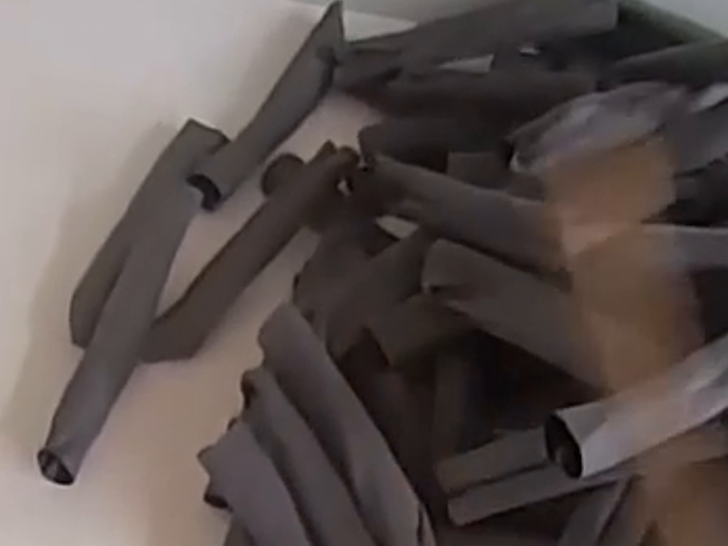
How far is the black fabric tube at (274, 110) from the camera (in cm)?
81.6
